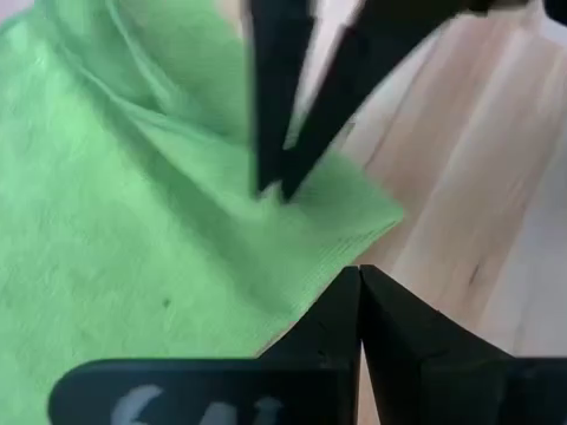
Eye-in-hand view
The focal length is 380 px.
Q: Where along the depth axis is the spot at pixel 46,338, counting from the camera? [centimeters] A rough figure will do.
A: Approx. 17 centimeters
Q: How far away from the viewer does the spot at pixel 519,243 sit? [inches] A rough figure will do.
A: Approx. 7 inches
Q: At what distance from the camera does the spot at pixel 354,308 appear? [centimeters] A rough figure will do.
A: Approx. 7 centimeters
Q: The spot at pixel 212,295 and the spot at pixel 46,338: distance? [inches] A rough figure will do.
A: Approx. 3 inches
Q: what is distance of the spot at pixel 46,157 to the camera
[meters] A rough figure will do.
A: Approx. 0.20 meters
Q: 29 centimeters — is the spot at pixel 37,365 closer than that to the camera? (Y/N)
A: Y
